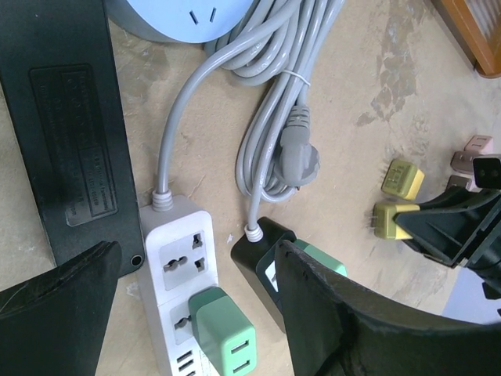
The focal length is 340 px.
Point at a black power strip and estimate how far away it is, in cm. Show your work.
Location: (48, 34)
Opposite edges: (19, 146), (122, 116)
Size in the image = √((122 − 19)² + (146 − 116)²) = 107 px
Actual size ≈ 4.8 cm
Distance from the camera = focal length × actual size / size in the image = 340 × 4.8 / 107 = 15.3 cm
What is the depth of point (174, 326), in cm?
23.3
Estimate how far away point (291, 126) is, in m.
0.241
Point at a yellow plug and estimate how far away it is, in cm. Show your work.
Location: (403, 179)
Opposite edges: (397, 196), (410, 162)
Size in the image = √((410 − 397)² + (196 − 162)²) = 36 px
Actual size ≈ 4.2 cm
Distance from the camera = focal length × actual size / size in the image = 340 × 4.2 / 36 = 39.7 cm
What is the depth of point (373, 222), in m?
0.425
